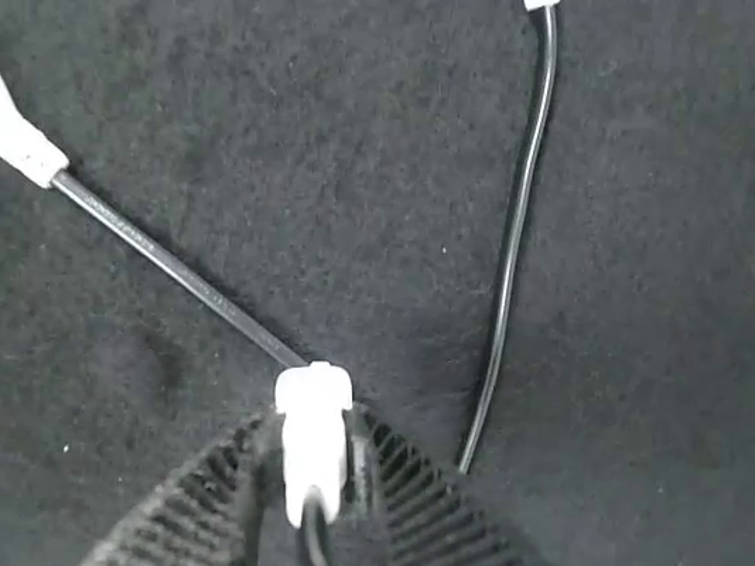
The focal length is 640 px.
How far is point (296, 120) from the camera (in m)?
0.16
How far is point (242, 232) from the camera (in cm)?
16.4
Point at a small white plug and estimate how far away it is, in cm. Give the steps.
Pixel: (311, 392)
Edges: (283, 445), (345, 445)
Span in the image = 345 - 283 = 62 px
Physical span: about 1.2 cm
Distance from the camera = focal length * physical span / span in the image = 640 * 1.2 / 62 = 12.4 cm
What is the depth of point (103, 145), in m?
0.16
